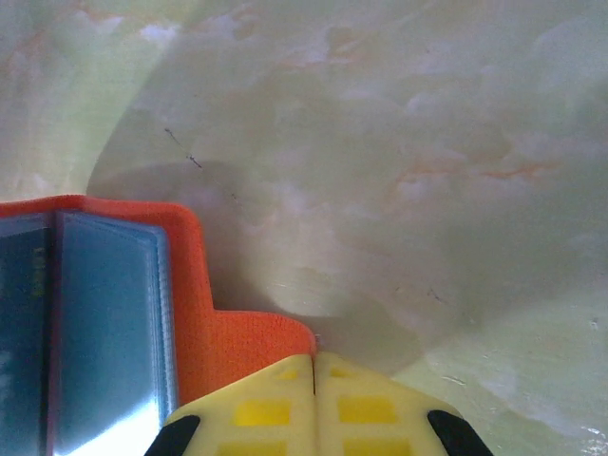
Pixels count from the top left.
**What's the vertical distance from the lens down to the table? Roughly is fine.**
9 cm

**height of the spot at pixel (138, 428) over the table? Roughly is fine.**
2 cm

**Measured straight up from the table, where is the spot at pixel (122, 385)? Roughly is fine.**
2 cm

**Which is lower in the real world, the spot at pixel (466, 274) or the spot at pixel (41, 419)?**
The spot at pixel (466, 274)

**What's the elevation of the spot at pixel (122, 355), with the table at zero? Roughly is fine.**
2 cm

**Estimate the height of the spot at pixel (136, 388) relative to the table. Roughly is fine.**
2 cm

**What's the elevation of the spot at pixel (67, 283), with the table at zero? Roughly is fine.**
2 cm

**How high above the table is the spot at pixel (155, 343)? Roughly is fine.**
2 cm

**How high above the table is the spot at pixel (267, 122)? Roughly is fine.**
0 cm

